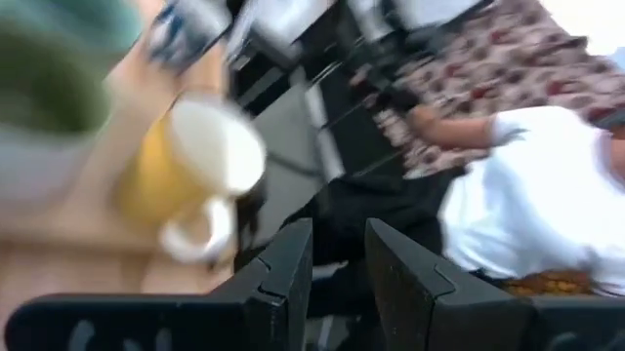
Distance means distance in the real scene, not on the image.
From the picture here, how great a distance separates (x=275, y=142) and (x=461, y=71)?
1.41m

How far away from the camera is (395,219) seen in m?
0.77

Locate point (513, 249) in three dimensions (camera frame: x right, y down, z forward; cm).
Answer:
(39.3, 14.0, 62.0)

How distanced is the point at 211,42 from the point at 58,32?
0.809 feet

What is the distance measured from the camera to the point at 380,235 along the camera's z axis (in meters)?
0.09

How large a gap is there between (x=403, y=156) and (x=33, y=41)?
2.21m

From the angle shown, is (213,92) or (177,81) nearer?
(177,81)

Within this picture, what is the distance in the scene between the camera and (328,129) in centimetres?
280.9

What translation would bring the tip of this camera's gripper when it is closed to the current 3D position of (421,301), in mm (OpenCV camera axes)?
(12, 7, -44)

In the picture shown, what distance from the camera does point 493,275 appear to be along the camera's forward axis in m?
0.64

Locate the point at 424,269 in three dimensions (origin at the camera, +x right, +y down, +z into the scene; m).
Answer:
(0.024, 0.020, 0.069)

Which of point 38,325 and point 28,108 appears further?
point 28,108

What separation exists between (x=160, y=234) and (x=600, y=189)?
71.1 cm

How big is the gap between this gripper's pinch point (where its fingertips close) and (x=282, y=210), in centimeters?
183.9

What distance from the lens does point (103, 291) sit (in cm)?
28.8

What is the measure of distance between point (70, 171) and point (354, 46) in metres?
0.67

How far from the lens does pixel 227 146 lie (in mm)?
273

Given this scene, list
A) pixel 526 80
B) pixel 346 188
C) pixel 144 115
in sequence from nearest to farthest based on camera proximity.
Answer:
1. pixel 144 115
2. pixel 346 188
3. pixel 526 80

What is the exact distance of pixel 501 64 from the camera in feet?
6.80

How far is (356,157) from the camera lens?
2540 mm

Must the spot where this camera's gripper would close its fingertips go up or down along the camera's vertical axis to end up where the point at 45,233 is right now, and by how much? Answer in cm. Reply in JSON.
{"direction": "down", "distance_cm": 2.3}

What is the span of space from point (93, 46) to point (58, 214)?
5.34 inches

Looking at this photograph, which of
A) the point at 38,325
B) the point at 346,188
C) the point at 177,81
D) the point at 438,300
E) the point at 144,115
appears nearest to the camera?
the point at 38,325

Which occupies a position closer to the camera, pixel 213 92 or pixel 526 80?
pixel 213 92

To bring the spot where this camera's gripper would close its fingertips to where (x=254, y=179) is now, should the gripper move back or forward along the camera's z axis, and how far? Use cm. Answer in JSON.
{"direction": "forward", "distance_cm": 16.8}

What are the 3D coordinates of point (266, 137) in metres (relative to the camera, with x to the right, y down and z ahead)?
(-0.332, -0.277, 2.166)

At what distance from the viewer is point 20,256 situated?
0.26 metres
